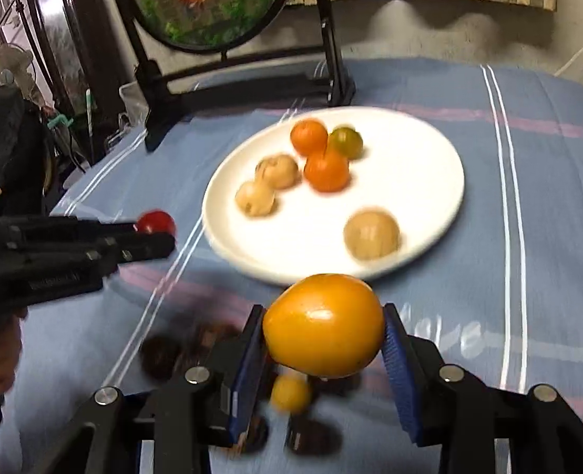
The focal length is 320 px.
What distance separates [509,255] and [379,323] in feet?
0.611

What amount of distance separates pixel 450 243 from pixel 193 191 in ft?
0.988

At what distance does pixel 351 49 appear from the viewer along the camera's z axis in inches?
37.66

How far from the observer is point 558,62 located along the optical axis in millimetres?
626

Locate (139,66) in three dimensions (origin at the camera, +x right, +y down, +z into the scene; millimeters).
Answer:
(-280, -298, 472)

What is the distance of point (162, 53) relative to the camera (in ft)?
4.122

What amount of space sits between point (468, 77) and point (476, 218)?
11.99 inches

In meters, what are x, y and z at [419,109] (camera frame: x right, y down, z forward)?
(0.166, -0.169, 0.379)

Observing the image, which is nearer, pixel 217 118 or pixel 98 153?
pixel 217 118

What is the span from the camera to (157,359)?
0.231m

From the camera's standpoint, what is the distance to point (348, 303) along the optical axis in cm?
9.8

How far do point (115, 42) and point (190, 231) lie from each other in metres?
1.547

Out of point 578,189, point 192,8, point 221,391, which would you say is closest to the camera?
point 221,391

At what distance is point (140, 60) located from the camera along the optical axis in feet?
1.547

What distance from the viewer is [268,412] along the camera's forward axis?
0.200 meters

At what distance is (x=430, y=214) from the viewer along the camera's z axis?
0.253 m

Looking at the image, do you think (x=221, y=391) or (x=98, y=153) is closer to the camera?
(x=221, y=391)

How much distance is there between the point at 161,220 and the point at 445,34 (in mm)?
1006

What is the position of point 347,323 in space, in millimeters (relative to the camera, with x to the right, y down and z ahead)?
(17, 26, 95)

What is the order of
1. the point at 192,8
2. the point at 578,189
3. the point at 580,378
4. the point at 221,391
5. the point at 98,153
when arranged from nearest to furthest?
the point at 221,391 → the point at 580,378 → the point at 578,189 → the point at 192,8 → the point at 98,153

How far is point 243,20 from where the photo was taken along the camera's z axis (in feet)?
1.262

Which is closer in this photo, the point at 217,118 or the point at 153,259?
the point at 153,259

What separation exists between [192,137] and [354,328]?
48.4cm
